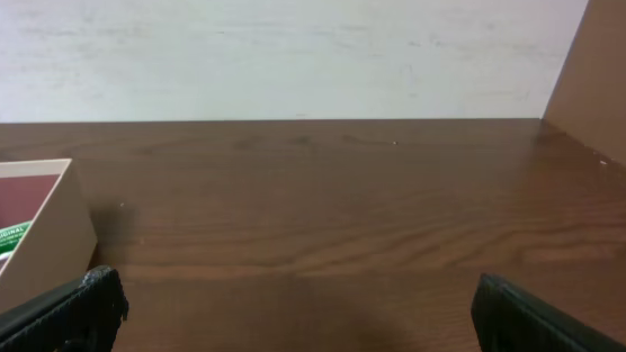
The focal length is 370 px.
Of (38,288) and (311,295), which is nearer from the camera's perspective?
(38,288)

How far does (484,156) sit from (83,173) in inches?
21.75

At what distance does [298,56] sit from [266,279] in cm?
37.1

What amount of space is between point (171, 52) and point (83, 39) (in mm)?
123

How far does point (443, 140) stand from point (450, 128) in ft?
0.185

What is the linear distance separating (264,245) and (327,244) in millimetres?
62

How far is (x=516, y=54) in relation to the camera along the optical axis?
2.040ft

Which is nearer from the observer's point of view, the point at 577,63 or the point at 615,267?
the point at 615,267

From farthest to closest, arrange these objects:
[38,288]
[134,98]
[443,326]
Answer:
[134,98]
[443,326]
[38,288]

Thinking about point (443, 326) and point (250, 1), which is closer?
point (443, 326)

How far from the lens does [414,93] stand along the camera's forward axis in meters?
0.631

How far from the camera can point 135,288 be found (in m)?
0.301

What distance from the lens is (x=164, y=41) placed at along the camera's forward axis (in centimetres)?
52.0

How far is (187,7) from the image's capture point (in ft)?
1.647

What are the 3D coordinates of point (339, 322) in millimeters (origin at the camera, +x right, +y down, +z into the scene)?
(20, 115, 291)

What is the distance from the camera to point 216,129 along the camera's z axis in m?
0.573

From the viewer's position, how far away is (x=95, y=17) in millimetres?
490

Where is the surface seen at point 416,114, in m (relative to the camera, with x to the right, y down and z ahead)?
(0.181, -0.110, 0.654)

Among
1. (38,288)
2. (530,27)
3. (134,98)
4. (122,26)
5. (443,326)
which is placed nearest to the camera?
(38,288)

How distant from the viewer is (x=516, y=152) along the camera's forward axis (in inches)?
22.61

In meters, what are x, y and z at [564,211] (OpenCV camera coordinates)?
(0.296, 0.042, 0.445)

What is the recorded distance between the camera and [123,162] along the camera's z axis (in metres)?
0.471

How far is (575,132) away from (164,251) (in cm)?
66.5
